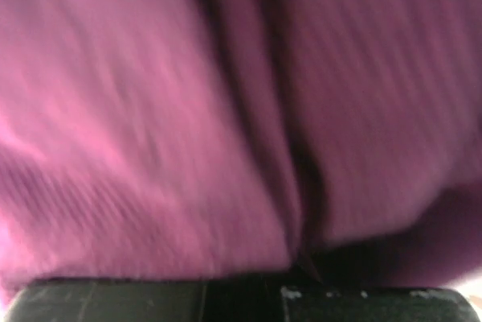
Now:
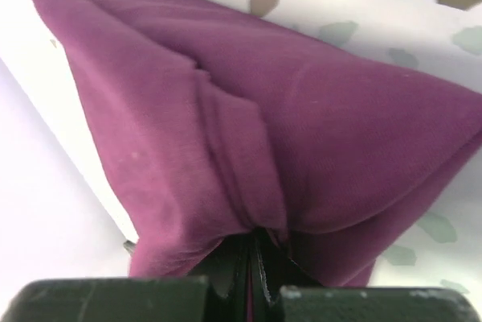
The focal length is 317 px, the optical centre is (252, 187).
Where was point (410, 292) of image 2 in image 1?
on the gripper
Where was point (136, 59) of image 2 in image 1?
out of view
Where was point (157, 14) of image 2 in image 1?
out of view
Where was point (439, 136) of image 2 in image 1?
out of view
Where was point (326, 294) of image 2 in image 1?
on the gripper
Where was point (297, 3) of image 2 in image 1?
out of view
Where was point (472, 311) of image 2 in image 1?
on the gripper
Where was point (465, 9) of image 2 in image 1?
out of view
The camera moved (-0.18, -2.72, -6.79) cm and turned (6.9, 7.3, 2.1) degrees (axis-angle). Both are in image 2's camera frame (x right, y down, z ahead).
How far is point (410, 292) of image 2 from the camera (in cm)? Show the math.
Match in image 1: it moves with the camera, so can't triangulate
Estimated depth: about 3.3 cm
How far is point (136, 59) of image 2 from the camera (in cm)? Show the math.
Match in image 1: out of view, so can't triangulate
Estimated depth: about 11.2 cm
